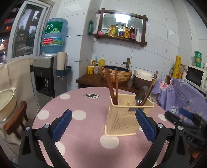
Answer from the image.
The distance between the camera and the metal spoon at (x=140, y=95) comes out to 0.260 m.
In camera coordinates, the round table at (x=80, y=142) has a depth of 0.217 m.
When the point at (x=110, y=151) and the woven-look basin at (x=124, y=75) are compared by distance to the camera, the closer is the point at (x=110, y=151).
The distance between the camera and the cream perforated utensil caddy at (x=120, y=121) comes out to 0.227 m.
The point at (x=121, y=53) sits 1.064 m from the camera.
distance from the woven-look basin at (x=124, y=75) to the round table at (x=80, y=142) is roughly 0.689 m
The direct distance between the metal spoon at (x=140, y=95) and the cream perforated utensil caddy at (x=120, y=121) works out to 0.116 m.
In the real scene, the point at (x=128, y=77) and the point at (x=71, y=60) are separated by 0.652 m, point to point.
